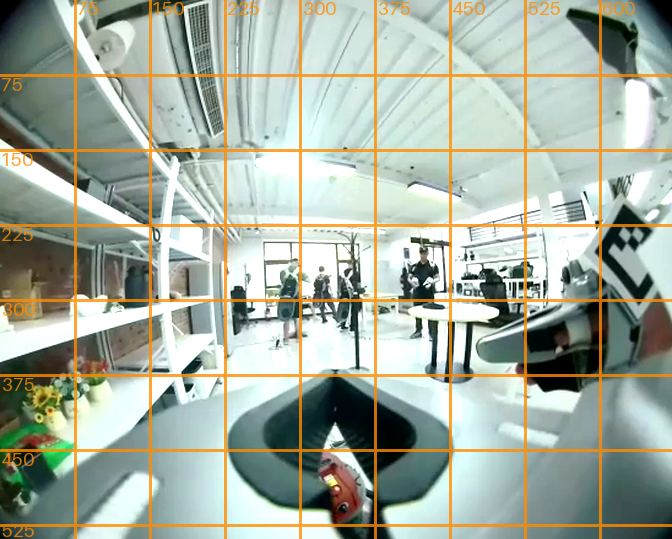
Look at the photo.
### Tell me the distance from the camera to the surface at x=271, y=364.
2.25 meters

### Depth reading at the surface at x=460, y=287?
4.05 meters

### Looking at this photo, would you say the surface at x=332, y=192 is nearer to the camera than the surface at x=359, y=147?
nope

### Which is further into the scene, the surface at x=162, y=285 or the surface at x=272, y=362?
the surface at x=272, y=362

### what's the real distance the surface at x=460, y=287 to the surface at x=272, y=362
4.39 meters

